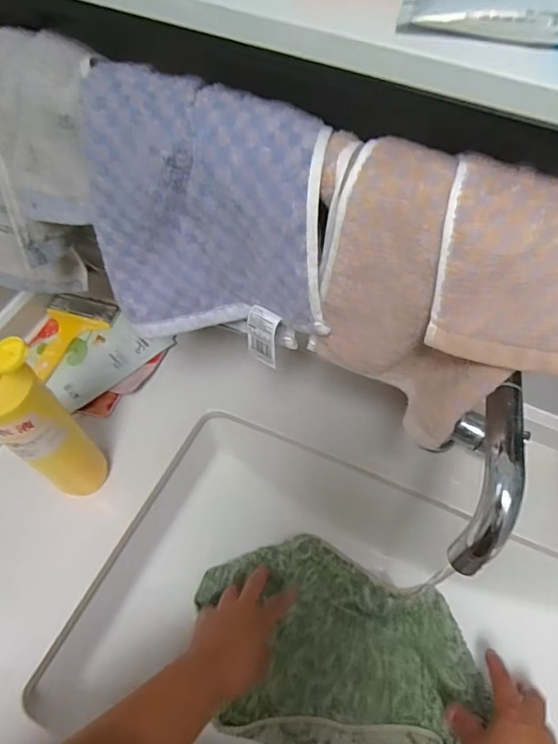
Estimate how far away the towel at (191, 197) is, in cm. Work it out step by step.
Opposite edges: (144, 64), (144, 336)
Actual size ≈ 19.0 cm
Size in pixels = 336 - 64 = 272 px
Focal length ≈ 500 px
Depth = focal length · actual size / size in pixels = 500 · 19.0 / 272 = 34.9 cm
